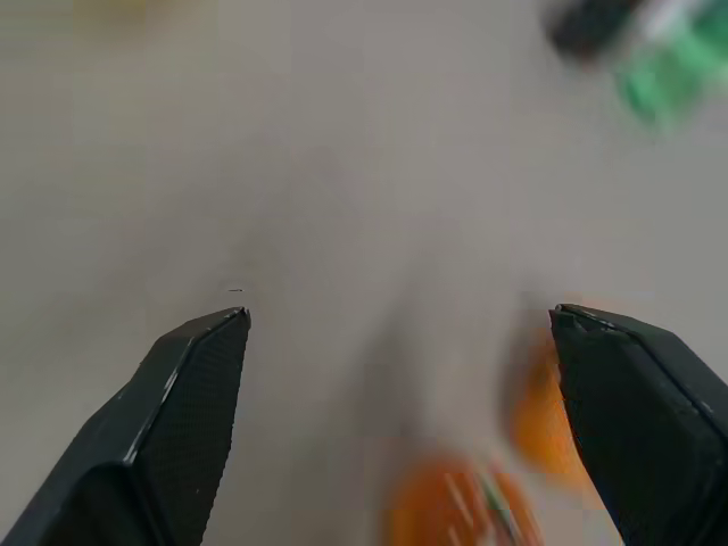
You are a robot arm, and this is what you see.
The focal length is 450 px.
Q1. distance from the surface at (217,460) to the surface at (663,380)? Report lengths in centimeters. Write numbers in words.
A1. Seven centimetres

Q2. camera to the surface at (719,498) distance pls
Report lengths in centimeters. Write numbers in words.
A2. Six centimetres

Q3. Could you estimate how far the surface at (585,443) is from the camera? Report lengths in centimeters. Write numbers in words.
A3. Eight centimetres

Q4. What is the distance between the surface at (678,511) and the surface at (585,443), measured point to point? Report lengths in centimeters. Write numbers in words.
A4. Two centimetres

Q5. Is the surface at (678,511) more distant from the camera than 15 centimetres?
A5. Nope

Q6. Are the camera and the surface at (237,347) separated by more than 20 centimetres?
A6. Nope

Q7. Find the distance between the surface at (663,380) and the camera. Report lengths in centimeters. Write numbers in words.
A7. Seven centimetres

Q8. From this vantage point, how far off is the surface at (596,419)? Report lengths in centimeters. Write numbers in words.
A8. Eight centimetres

